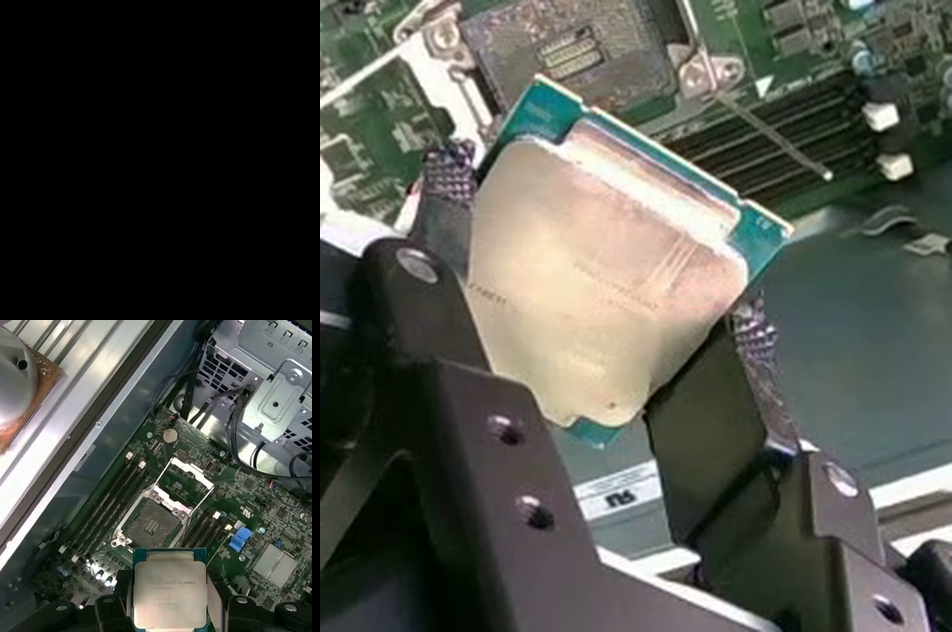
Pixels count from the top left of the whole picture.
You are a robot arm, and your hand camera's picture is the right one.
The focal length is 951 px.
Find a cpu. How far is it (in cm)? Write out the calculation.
Pixel: (590, 294)
Edges: (472, 203), (702, 340)
Size in the image = √((702 − 472)² + (340 − 203)²) = 268 px
Actual size ≈ 4.2 cm
Depth = focal length × actual size ÷ size in the image = 951 × 4.2 ÷ 268 = 14.9 cm
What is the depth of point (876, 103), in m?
0.309
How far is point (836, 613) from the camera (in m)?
0.090
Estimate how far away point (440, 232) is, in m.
0.130
